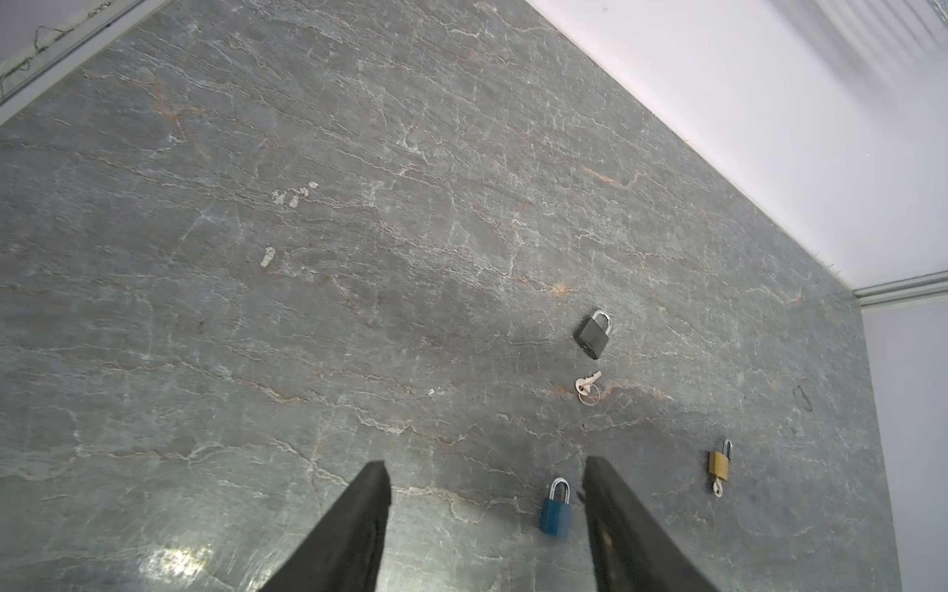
Q: If we keep only the pixel columns to the right of the blue padlock seen at x=554, y=514's center, is the brass padlock seen at x=719, y=459's center kept?
A: yes
Q: From the camera's view, which side of the blue padlock seen at x=554, y=514 should I push, right or left, to slide it toward the brass padlock seen at x=719, y=459?
A: left
